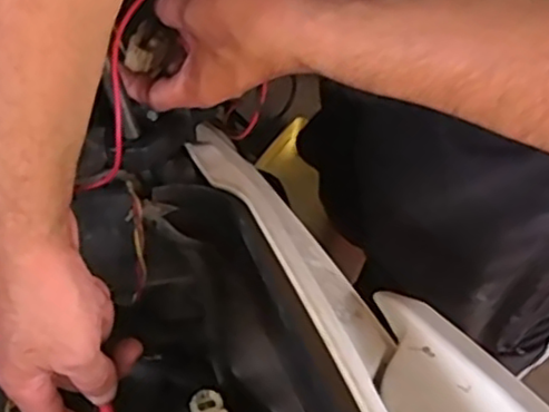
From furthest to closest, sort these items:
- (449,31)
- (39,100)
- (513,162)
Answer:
1. (513,162)
2. (449,31)
3. (39,100)

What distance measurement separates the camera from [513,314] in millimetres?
476

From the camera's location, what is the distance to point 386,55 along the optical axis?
365mm

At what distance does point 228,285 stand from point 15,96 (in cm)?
22.8

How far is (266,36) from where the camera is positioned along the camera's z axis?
0.394 m

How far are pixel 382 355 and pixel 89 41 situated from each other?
21.4 cm

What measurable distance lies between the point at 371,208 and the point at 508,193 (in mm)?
116

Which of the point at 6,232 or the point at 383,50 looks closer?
the point at 6,232

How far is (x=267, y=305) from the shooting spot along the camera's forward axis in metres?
0.513

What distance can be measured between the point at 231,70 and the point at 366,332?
16.9 cm

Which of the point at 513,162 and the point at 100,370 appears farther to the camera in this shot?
the point at 513,162

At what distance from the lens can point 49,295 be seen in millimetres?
331

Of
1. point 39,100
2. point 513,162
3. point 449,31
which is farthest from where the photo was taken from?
point 513,162

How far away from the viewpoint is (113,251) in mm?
477

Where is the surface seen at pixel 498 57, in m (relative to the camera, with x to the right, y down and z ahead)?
(0.098, -0.065, 0.334)

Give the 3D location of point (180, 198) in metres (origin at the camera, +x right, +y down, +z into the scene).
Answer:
(-0.061, -0.005, 0.453)

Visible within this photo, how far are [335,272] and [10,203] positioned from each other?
20.3 cm

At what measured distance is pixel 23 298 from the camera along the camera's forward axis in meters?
0.331

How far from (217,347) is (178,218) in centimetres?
9.2

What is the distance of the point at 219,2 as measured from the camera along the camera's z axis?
403 mm

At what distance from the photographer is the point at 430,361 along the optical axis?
0.357 metres

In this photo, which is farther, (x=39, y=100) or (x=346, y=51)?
(x=346, y=51)

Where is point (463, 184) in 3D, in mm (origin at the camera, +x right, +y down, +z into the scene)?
(121, -13, 481)
